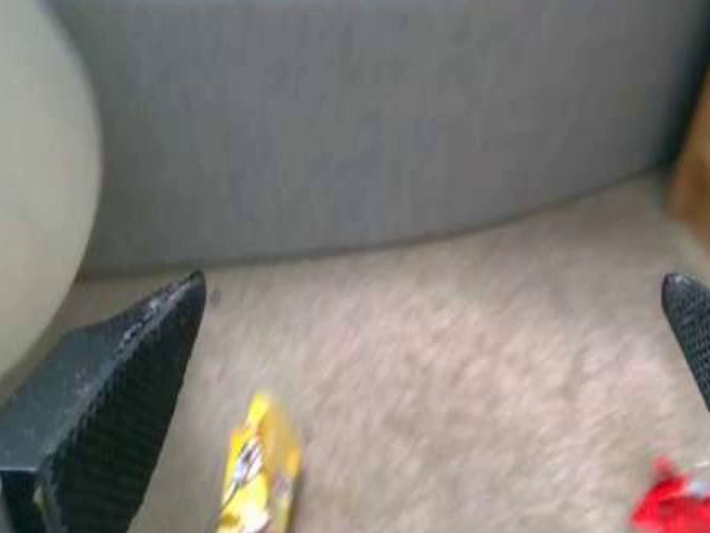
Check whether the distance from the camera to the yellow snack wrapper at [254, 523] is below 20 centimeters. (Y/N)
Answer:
N
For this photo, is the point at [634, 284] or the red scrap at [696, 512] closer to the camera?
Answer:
the red scrap at [696, 512]
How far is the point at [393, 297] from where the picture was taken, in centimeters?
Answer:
~48 centimeters
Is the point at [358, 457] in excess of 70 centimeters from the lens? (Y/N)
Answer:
N
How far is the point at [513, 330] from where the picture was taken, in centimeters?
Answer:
~46 centimeters
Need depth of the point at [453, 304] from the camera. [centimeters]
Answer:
~48 centimeters
